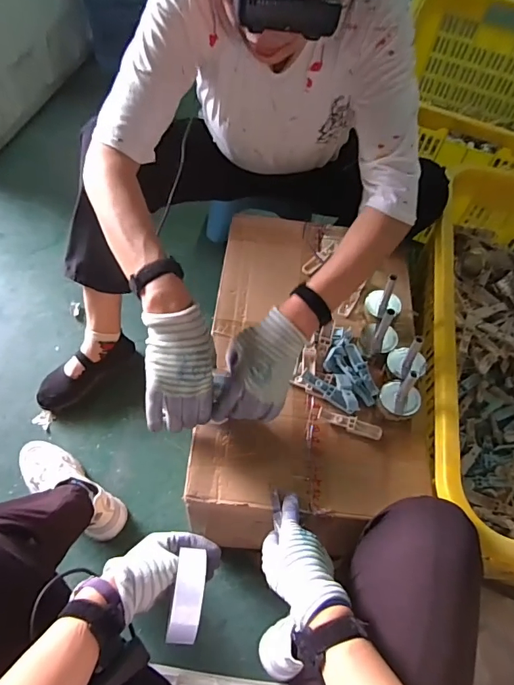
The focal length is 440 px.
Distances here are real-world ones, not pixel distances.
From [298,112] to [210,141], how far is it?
27.3 cm

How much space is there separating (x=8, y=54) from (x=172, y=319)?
1.247 metres

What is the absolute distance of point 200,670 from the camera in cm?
73.8

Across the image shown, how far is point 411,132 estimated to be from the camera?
0.649m

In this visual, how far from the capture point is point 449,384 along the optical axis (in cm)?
64.8

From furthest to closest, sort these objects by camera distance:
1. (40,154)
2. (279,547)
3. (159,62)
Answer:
(40,154)
(159,62)
(279,547)

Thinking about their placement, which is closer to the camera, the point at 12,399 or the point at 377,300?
the point at 377,300

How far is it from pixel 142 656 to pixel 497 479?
66.7 centimetres

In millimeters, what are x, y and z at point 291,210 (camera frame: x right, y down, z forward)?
(94, -353, 1275)

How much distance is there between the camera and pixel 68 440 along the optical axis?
0.908 meters

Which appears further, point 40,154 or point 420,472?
point 40,154

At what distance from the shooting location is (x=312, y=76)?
699 millimetres

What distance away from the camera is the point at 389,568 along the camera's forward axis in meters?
0.472

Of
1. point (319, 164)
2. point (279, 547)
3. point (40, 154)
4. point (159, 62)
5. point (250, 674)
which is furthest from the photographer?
point (40, 154)

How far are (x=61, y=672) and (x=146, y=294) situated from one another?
0.402m

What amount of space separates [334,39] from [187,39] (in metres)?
0.203

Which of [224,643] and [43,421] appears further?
[43,421]

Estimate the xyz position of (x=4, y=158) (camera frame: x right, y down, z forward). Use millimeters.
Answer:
(-757, -535, 1371)

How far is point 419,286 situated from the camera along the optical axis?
986 mm

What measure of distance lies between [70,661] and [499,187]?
1328 millimetres

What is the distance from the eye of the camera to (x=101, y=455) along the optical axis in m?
0.910

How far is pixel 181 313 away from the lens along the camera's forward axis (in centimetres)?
54.5

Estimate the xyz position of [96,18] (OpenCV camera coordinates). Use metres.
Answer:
(-0.555, -1.097, 1.643)
